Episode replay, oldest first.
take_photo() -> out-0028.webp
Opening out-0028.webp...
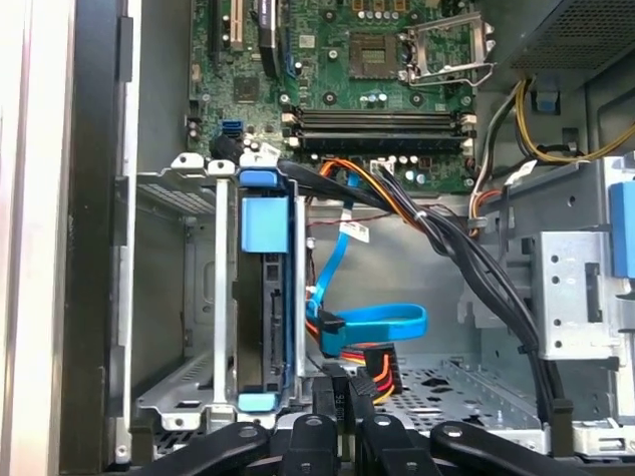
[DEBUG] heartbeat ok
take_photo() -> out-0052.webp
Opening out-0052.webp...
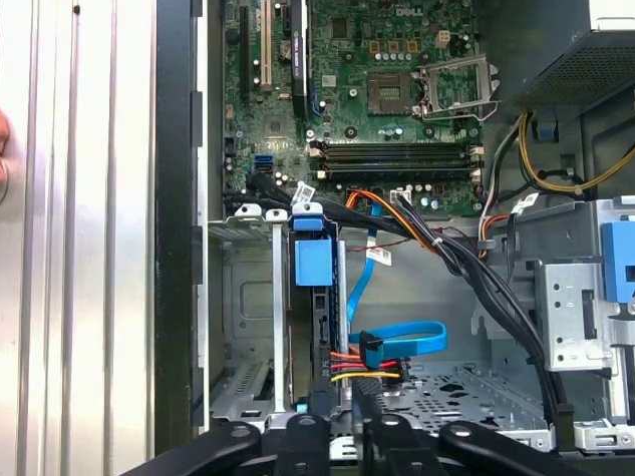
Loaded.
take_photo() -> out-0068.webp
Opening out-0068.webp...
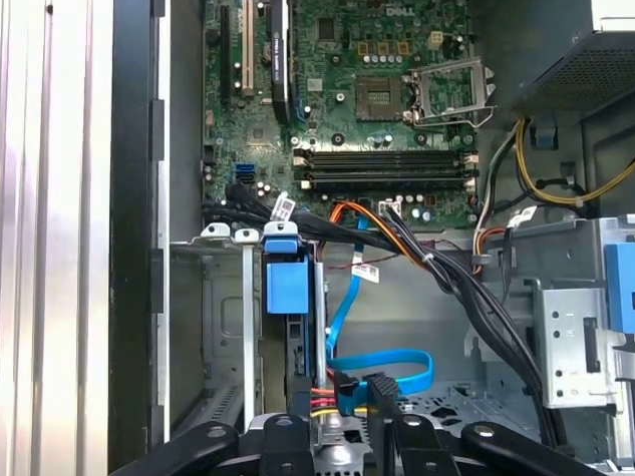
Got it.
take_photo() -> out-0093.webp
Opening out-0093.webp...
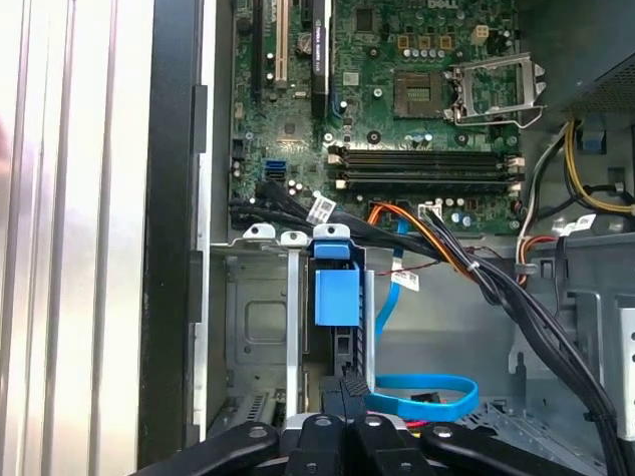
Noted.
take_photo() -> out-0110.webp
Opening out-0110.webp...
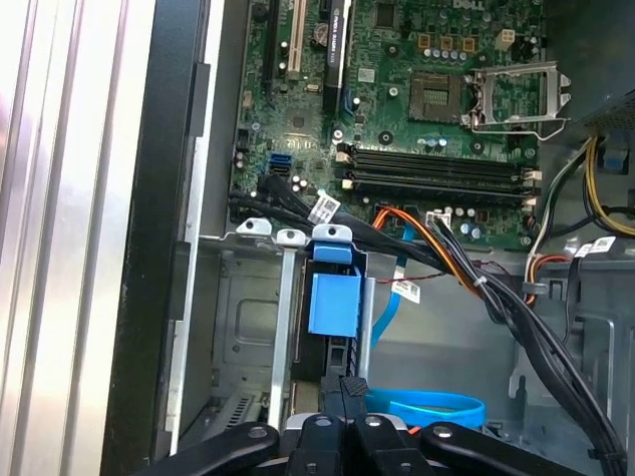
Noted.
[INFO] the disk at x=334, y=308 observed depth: 17.1 cm
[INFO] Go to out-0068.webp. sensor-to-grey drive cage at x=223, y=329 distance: 35.5 cm
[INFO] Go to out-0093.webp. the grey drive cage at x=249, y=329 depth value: 33.6 cm
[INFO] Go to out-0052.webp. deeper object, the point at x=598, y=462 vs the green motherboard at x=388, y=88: the green motherboard at x=388, y=88
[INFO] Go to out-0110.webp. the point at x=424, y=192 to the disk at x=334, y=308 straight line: 16.0 cm
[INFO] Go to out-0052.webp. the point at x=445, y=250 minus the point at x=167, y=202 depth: 10.3 cm
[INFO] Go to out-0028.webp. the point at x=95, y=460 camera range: 16.4 cm
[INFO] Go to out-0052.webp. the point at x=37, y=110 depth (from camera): 39.1 cm
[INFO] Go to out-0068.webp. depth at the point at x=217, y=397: 30.4 cm
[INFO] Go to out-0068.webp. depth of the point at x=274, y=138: 35.6 cm
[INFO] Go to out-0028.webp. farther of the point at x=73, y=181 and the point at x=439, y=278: the point at x=439, y=278
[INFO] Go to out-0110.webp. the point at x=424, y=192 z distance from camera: 29.8 cm
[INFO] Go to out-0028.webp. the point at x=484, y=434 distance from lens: 10.6 cm
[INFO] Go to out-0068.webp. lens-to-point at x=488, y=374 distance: 34.4 cm
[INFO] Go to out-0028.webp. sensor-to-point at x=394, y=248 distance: 35.3 cm
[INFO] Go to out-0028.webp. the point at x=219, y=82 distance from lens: 33.9 cm
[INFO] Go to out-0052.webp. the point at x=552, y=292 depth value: 22.4 cm
